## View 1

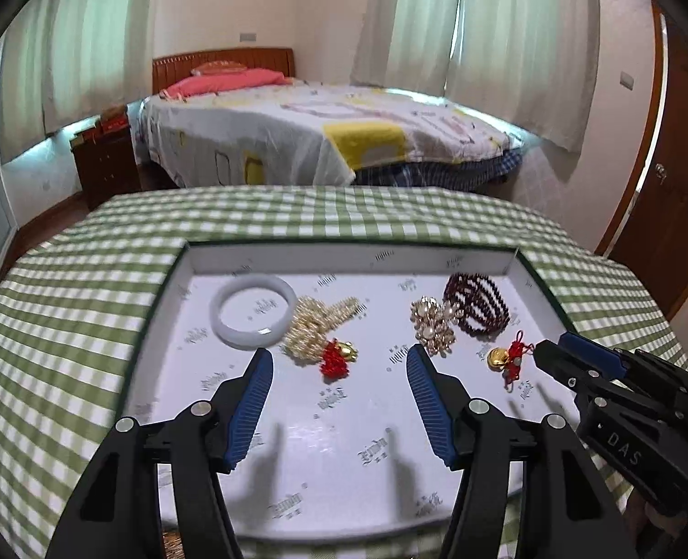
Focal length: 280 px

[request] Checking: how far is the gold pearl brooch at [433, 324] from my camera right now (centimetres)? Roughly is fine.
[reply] 20
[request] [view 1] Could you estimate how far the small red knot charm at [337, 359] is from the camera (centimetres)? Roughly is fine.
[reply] 17
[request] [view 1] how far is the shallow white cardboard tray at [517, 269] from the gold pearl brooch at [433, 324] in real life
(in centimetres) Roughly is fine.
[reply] 14
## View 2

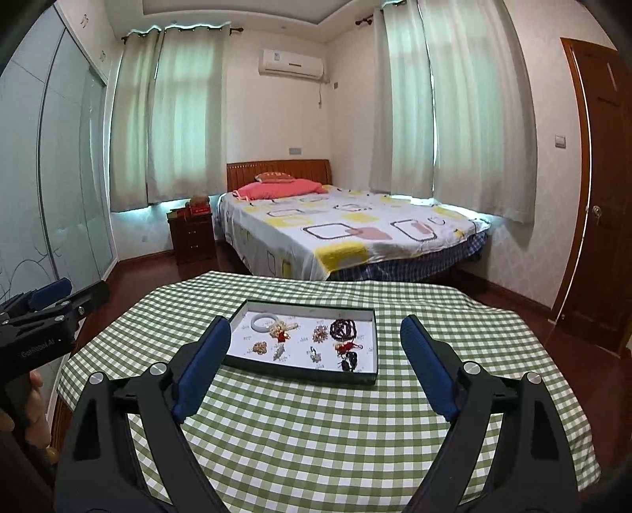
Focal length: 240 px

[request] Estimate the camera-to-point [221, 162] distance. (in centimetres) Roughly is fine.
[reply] 235
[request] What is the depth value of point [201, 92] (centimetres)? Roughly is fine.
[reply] 201
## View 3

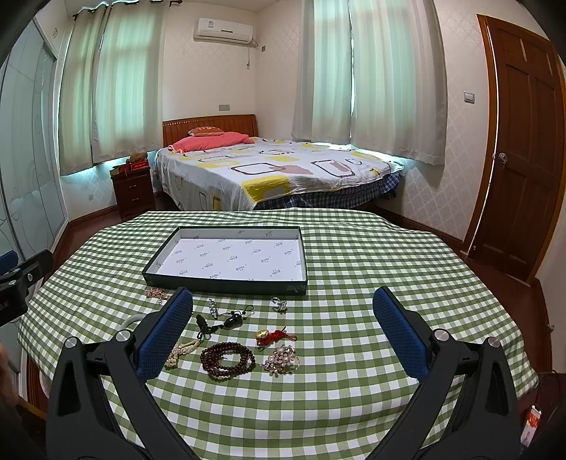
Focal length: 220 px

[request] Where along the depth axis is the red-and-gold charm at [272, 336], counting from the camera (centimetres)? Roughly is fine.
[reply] 29
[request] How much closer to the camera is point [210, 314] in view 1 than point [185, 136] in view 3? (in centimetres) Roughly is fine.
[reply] 216
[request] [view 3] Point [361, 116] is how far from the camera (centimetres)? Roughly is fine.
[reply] 166
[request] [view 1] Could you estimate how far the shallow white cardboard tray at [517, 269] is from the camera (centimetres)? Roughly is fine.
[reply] 26
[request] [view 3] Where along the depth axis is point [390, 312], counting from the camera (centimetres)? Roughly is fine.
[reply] 9
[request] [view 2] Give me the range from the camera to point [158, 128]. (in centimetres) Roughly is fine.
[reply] 188
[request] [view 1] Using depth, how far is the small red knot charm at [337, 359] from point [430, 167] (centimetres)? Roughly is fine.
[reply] 65
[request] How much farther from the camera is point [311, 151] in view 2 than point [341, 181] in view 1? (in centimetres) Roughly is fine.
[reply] 256
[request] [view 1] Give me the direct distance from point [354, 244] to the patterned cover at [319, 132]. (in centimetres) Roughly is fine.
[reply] 30
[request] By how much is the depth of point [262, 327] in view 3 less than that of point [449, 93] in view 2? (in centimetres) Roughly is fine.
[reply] 109
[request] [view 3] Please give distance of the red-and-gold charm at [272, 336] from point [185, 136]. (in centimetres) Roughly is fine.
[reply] 272
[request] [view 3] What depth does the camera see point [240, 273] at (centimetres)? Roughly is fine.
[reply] 44
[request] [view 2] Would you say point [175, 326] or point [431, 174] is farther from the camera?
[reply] point [431, 174]
